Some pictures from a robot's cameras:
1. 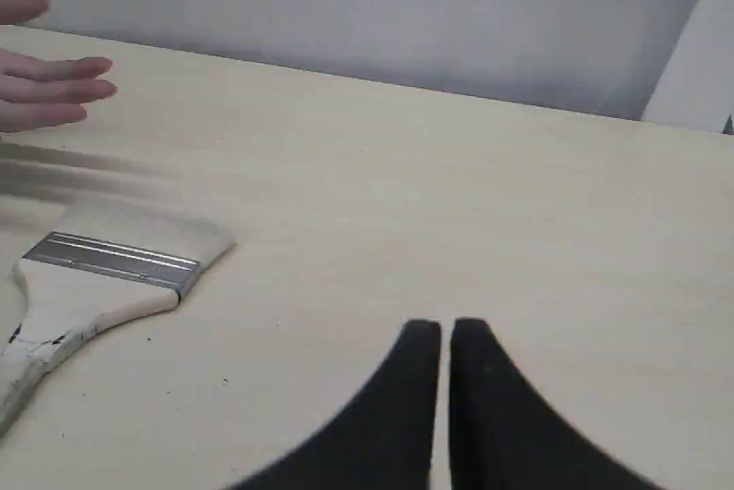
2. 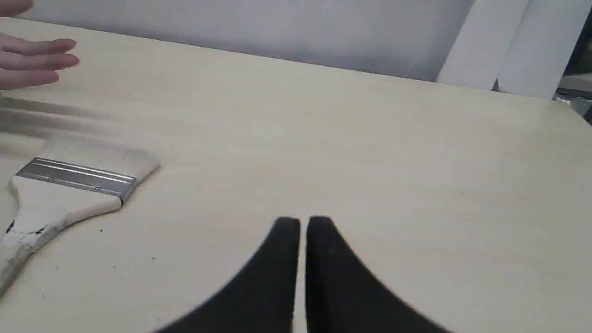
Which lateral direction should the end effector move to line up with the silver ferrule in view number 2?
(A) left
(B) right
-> (A)
